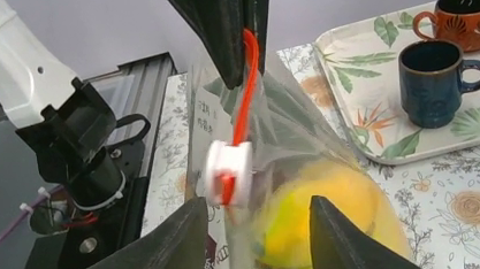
> If the orange cup located at 455,17 stays put, which way does the white slider go to reach it, right or left?
right
> Taking the white slider as the reference, is the leaf-print tray located at 469,127 farther or closer from the camera's point of view?
farther
> Would the blue cup located at 432,83 be narrow enough to fit between fingers spread 10 cm apart?
yep
> The leaf-print tray located at 469,127 is where the white slider has to end up. Which way does it move, left or right?
right
> From the blue cup located at 432,83, is the leaf-print tray located at 469,127 down or up in the frame?
down
> Is the white slider closer to the camera or farther from it than the orange cup located at 455,17?
closer
> with the leaf-print tray located at 469,127 as reference, is the orange cup located at 455,17 up or down in the image
up
